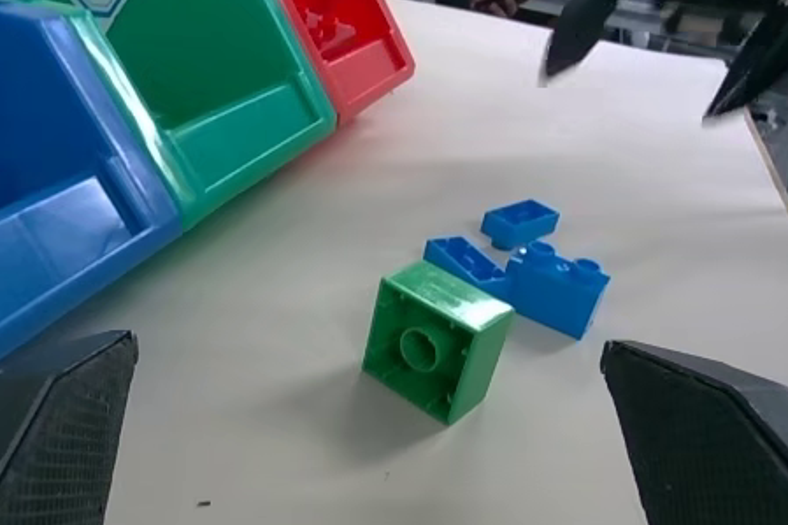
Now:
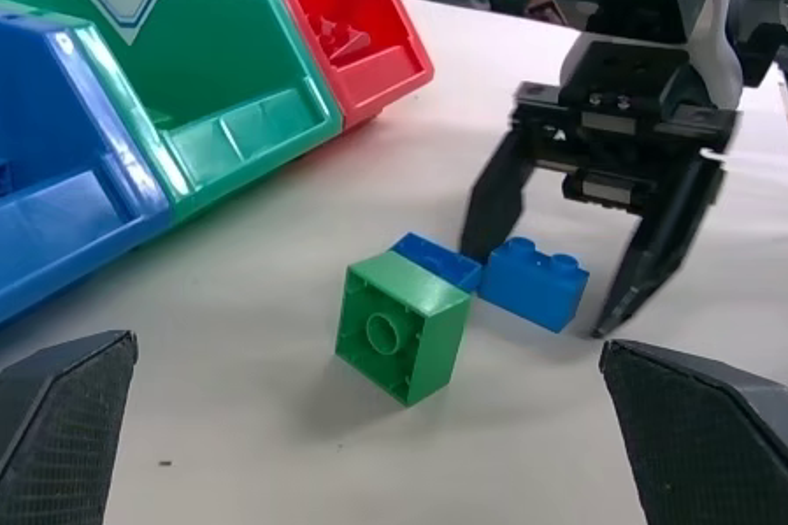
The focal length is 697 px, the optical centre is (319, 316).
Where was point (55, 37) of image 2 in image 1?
[50, 26]
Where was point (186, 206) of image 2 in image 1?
[194, 213]
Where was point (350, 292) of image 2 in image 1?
[382, 305]
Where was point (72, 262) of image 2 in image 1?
[83, 281]
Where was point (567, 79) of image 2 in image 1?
moved
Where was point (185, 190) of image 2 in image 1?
[192, 196]
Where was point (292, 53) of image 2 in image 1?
[285, 46]
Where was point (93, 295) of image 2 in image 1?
[92, 313]
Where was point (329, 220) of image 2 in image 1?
[328, 223]
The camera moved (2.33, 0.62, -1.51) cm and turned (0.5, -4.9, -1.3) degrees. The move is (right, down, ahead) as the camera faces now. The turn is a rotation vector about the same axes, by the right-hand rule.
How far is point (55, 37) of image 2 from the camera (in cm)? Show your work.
Match in image 1: (50, 26)
Lens distortion: small
Corrected for the turn = (50, 26) rotated by (-0.5, 4.9, 1.3) degrees = (124, 36)
Parallax in x = 124 − 55 = 69 px
Pixels from centre = 124 − 319 = -195 px
Depth = (focal length × move right − pixels from centre × move ahead) / parallax = (697 × 2.33 − (-195) × (-1.51)) / 69 = (1624.01 − 294.45) / 69 = 1329.56 / 69 = 19.3 cm
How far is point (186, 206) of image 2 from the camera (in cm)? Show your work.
Match in image 1: (194, 213)
Lens distortion: small
Corrected for the turn = (194, 213) rotated by (-0.5, 4.9, 1.3) degrees = (257, 218)
Parallax in x = 257 − 186 = 71 px
Pixels from centre = 257 − 319 = -62 px
Depth = (focal length × move right − pixels from centre × move ahead) / parallax = (697 × 2.33 − (-62) × (-1.51)) / 71 = (1624.01 − 93.62) / 71 = 1530.39 / 71 = 21.6 cm
